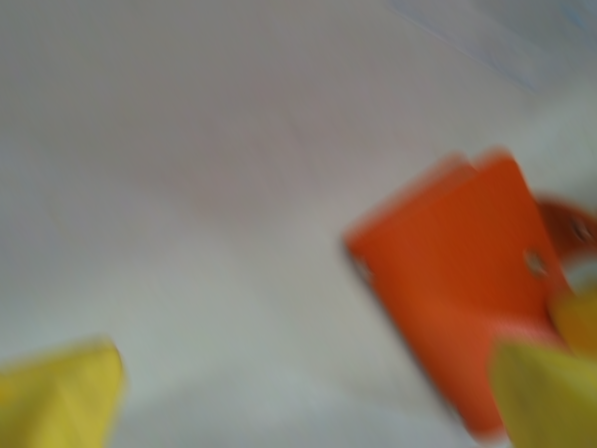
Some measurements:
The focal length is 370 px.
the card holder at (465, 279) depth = 15.0 cm.
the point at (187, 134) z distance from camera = 15.3 cm.
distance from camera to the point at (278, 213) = 15.7 cm.
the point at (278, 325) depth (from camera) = 15.7 cm.
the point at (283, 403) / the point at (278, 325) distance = 3.4 cm.
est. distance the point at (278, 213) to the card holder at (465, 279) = 8.2 cm.
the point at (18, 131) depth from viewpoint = 14.6 cm.
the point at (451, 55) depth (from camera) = 16.5 cm.
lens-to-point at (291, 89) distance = 15.8 cm.
